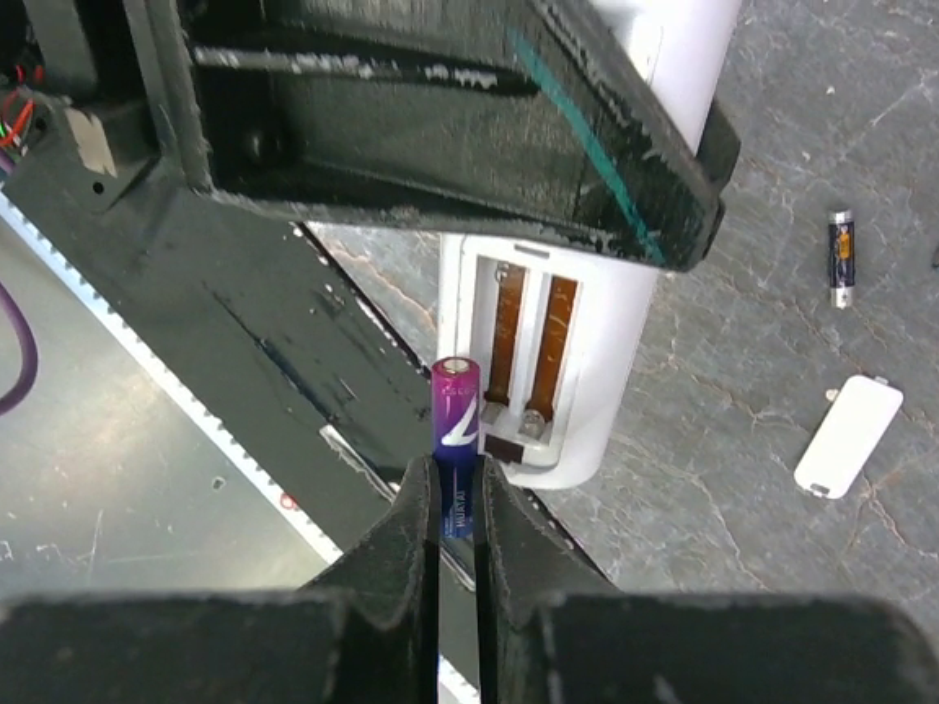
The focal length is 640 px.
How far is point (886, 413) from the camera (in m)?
0.300
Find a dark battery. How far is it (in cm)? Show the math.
Location: (840, 220)
Endpoints: (842, 211), (842, 307)
Span in pixels = 307 − 211 = 96 px
Real span ≈ 4.2 cm
Depth = focal length × real span ÷ span in pixels = 640 × 4.2 ÷ 96 = 28.0 cm
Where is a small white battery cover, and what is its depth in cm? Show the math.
Location: (866, 406)
Endpoints: (811, 493), (882, 380)
Span in pixels = √((882 − 811)² + (493 − 380)²) = 133 px
Real span ≈ 6.3 cm
Depth = focal length × real span ÷ span in pixels = 640 × 6.3 ÷ 133 = 30.3 cm
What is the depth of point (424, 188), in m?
0.107
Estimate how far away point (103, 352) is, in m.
0.363
